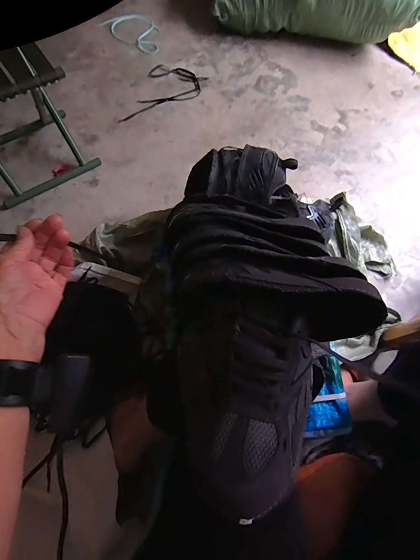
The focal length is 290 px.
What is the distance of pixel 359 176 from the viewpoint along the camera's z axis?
0.99 meters

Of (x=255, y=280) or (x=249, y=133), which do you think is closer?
(x=255, y=280)

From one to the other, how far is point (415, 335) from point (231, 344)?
0.47m

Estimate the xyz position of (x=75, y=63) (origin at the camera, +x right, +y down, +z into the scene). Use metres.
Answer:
(-0.511, -0.826, 1.123)

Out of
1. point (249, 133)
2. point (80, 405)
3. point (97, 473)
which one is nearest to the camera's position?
point (97, 473)

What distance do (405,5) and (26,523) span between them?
1.76m

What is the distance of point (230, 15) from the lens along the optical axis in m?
1.14

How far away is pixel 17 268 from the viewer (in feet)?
0.95

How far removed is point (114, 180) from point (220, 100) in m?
0.52

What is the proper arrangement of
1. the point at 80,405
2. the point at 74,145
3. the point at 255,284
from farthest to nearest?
the point at 74,145 > the point at 80,405 > the point at 255,284

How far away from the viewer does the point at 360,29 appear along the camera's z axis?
1.11 meters

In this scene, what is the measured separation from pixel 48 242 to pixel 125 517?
1.544 ft

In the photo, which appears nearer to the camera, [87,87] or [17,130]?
[17,130]

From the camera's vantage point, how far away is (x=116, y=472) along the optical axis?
54.4 cm

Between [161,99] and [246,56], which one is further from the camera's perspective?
[246,56]

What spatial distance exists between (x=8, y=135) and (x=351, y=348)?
1202 millimetres

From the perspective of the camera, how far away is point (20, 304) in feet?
0.90

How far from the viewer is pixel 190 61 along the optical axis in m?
1.14

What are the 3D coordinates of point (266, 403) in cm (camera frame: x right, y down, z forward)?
(5.3, 11.7, 27.8)

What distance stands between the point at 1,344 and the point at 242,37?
1.50 meters

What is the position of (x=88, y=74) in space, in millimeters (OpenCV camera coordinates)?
(-458, -776, 1114)

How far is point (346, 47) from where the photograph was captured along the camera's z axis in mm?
1244

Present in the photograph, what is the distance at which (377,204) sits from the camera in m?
0.95
